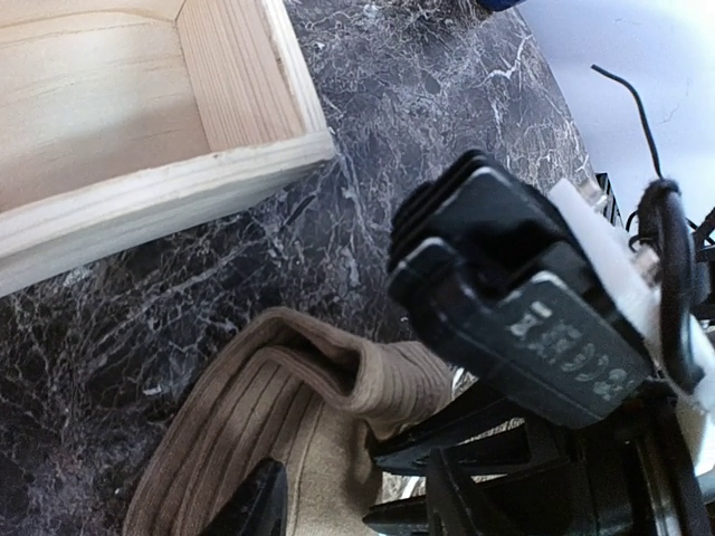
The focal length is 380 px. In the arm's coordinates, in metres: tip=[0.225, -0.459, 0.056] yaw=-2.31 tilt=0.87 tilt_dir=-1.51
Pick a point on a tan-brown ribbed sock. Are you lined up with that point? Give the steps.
Tan-brown ribbed sock: at (296, 391)
Going straight down, the gripper lands at: (292, 442)
Gap right in the picture ≈ 0.002 m
Gap up in the picture ≈ 0.017 m
Picture right, in the arm's axes = (cos(yaw), sin(yaw)) = (cos(-2.31), sin(-2.31)) = (-0.674, -0.739)
Picture up, in the arm's axes = (-sin(yaw), cos(yaw)) = (0.739, -0.674)
Move = gap right × picture right + gap up × picture up = 0.002 × (-0.674, -0.739) + 0.017 × (0.739, -0.674) = (0.011, -0.013) m
Target = tip + move = (0.225, -0.459) + (0.011, -0.013) = (0.236, -0.472) m
Length of the move = √(0.011² + (-0.013)²) = 0.017 m
Lined up (within 0.02 m)? 0.017 < 0.02, so yes
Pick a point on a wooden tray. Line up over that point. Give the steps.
Wooden tray: at (154, 116)
Going straight down, the gripper lands at: (292, 442)
Gap right in the picture ≈ -0.049 m
Gap up in the picture ≈ 0.104 m
Picture right, in the arm's axes = (cos(yaw), sin(yaw)) = (cos(-2.31), sin(-2.31)) = (-0.674, -0.739)
Picture up, in the arm's axes = (-sin(yaw), cos(yaw)) = (0.739, -0.674)
Move = gap right × picture right + gap up × picture up = -0.049 × (-0.674, -0.739) + 0.104 × (0.739, -0.674) = (0.110, -0.034) m
Target = tip + move = (0.225, -0.459) + (0.110, -0.034) = (0.335, -0.493) m
Length of the move = √(0.110² + (-0.034)²) = 0.115 m
Already lined up (within 0.02 m)? 0.115 ≥ 0.02, so no
